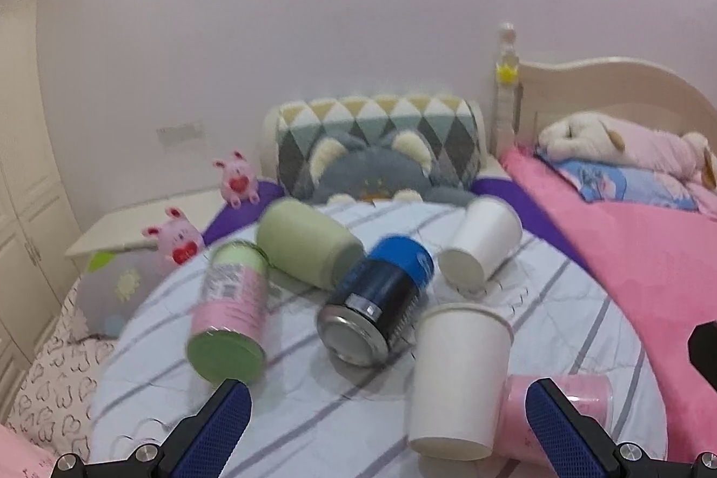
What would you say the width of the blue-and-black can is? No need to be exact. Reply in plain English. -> Somewhere near 0.06 meters.
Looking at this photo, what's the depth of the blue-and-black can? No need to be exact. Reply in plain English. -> Close to 0.24 meters.
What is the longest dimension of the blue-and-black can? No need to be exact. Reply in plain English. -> Roughly 0.12 meters.
